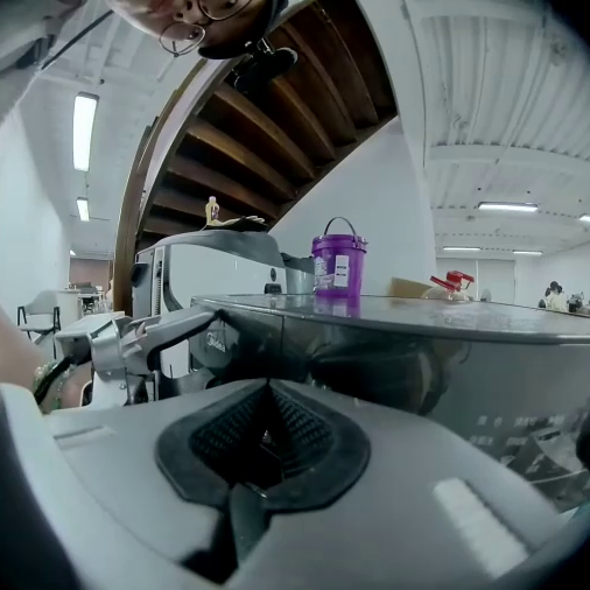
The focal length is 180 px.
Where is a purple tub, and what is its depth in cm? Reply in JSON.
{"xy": [338, 253], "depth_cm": 45.2}
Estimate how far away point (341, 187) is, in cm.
142.1
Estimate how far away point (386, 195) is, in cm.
122.2
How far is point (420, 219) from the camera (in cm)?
110.9
